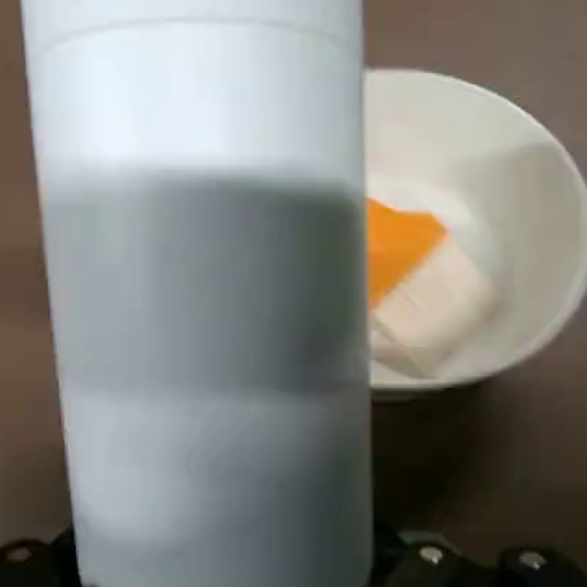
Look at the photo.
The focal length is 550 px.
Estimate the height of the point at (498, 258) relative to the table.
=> Its height is 0.8 inches.
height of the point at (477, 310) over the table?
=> Its height is 0.7 inches.
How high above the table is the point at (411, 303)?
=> Its height is 0.7 inches.
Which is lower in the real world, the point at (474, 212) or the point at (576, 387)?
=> The point at (576, 387) is lower.
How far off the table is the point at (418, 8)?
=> Its height is 0.0 inches.
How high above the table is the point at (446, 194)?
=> Its height is 0.8 inches.
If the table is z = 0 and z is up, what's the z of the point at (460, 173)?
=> It's 1.0 inches up.
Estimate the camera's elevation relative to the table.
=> It's 7.3 inches up.
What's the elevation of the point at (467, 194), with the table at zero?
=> It's 0.9 inches up.
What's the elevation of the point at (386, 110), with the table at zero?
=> It's 1.5 inches up.
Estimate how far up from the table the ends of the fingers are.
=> The tips are 1.0 inches up.
